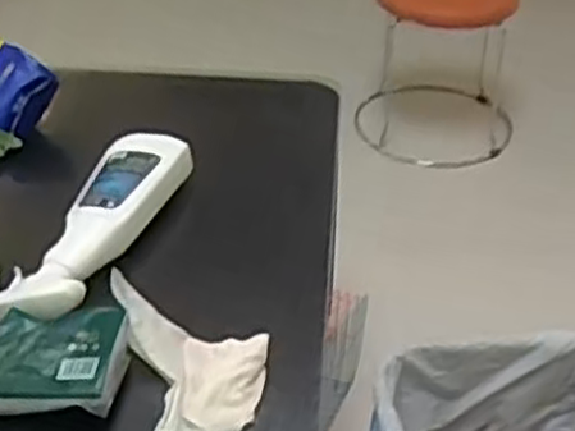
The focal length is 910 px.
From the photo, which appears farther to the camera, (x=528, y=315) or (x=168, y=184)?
(x=528, y=315)

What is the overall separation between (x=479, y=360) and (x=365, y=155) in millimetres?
994

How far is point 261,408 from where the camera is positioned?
742 mm

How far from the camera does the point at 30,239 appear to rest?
3.699 feet

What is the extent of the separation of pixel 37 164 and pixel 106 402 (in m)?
0.418

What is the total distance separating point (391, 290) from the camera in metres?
1.896

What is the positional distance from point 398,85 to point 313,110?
47.18 inches

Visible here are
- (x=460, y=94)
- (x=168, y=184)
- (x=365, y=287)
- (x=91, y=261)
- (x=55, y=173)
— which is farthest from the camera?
(x=460, y=94)

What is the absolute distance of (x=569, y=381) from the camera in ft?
3.526

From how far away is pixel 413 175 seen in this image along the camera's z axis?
78.37 inches

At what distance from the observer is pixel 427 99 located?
7.396 feet

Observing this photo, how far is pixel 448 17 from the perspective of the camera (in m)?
1.900

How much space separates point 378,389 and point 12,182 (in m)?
0.479

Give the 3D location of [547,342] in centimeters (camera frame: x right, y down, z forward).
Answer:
(30.3, 14.8, 103.9)

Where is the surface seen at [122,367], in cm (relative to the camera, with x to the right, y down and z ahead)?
(-13.3, 12.4, 75.4)

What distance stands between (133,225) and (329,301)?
230mm

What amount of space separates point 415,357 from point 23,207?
19.24 inches

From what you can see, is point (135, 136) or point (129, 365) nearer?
point (129, 365)

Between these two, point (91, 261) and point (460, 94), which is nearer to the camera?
point (91, 261)

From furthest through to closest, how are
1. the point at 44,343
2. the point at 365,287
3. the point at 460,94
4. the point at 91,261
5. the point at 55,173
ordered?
the point at 460,94 > the point at 365,287 > the point at 55,173 > the point at 91,261 > the point at 44,343

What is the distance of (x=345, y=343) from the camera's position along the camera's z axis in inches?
41.49

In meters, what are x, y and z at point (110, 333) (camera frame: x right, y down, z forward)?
(-0.141, 0.095, 0.749)

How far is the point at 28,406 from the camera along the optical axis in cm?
71.0
